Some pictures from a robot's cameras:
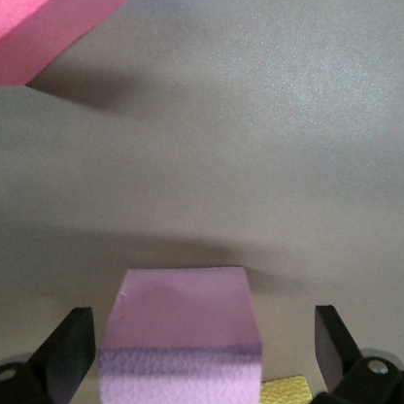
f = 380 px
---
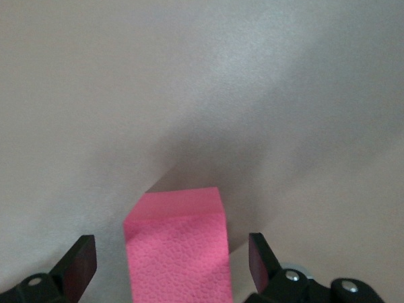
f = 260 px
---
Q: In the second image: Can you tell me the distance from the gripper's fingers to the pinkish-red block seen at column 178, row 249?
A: About 0.016 m.
